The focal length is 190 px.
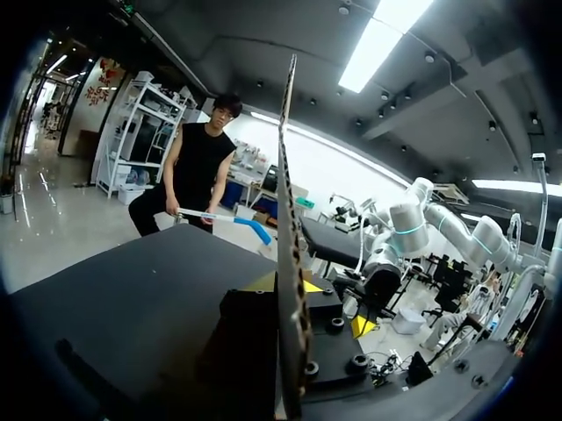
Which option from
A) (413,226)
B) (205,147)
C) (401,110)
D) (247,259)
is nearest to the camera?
(413,226)

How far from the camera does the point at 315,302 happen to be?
0.07 metres

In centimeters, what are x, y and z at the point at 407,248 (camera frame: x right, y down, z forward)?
(37.2, 12.8, 45.5)

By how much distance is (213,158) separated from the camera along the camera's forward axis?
3.983 ft

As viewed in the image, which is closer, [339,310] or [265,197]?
[339,310]

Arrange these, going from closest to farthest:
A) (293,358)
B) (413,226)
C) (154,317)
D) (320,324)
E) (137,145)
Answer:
(293,358) < (320,324) < (154,317) < (413,226) < (137,145)

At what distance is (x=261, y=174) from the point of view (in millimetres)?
4911

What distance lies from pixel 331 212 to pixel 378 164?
189.5cm

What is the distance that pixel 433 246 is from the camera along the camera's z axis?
476.4cm

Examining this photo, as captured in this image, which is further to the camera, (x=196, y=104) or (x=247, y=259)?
(x=196, y=104)

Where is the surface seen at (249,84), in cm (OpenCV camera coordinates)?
(-89.5, -331.8, 422.6)

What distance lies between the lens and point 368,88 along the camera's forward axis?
8.563 ft

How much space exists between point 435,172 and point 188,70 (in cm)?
742.5

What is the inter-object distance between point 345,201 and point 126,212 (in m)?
4.94

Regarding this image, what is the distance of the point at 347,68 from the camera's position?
148.4 cm

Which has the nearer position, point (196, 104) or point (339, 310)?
point (339, 310)

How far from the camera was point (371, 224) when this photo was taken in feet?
4.75

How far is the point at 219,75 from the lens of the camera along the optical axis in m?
3.58

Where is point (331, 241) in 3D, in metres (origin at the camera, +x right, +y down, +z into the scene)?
(0.426, 0.311, 1.560)

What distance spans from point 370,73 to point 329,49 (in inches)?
49.50

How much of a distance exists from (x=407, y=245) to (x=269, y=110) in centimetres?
472.3

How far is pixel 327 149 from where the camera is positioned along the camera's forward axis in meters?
4.89

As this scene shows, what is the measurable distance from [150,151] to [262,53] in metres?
2.79
